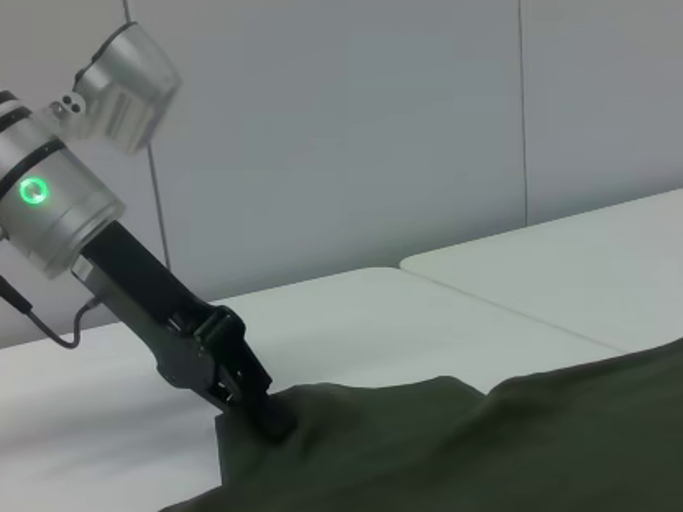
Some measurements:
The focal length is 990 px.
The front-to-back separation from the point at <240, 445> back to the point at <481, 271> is 309 millimeters.
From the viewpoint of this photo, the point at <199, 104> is 863 millimeters away.
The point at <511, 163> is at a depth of 1013 millimeters.
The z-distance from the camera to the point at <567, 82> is 1020 millimeters.
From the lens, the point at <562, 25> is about 1001 millimeters away.
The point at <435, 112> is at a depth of 962 millimeters.
